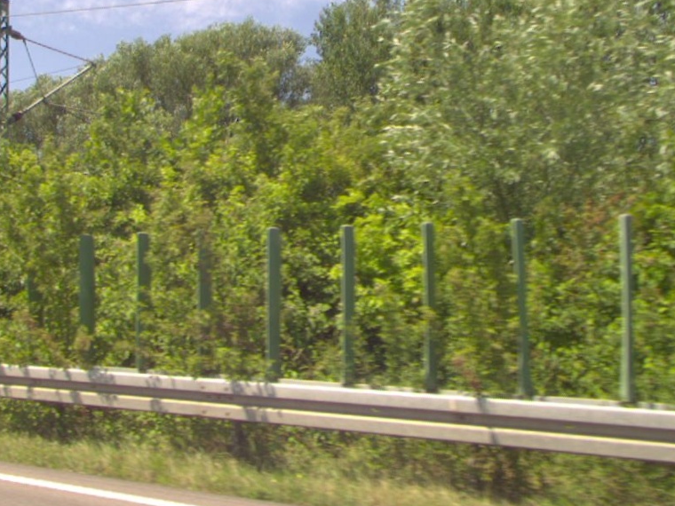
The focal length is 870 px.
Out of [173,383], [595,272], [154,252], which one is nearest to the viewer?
[173,383]

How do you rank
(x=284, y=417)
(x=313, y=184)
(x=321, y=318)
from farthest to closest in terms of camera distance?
(x=313, y=184) > (x=321, y=318) > (x=284, y=417)

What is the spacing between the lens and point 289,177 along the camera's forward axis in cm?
1015

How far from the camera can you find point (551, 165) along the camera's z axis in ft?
30.0

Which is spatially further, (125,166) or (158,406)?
(125,166)

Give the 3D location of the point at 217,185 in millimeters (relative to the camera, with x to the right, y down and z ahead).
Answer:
(-1564, -833, 11174)

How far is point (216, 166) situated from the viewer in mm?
10999

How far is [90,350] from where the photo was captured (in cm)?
759

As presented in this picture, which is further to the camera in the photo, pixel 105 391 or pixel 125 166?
pixel 125 166

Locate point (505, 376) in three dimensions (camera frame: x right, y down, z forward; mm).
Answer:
(1186, 862, 6522)

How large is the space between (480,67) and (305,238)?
2.57 m

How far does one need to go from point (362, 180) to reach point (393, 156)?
4.98 feet

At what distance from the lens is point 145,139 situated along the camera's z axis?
45.4 ft

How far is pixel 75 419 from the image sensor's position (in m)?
8.06

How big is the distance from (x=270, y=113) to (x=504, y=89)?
295cm

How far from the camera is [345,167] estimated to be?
10.9 meters

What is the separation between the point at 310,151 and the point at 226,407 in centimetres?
382

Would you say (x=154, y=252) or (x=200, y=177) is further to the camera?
(x=200, y=177)

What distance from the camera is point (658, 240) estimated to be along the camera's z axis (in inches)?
362

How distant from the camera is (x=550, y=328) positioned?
8358 mm

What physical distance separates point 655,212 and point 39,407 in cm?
624

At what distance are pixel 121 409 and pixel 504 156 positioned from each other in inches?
189

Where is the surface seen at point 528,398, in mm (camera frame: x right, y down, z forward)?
(1297, 969, 6285)
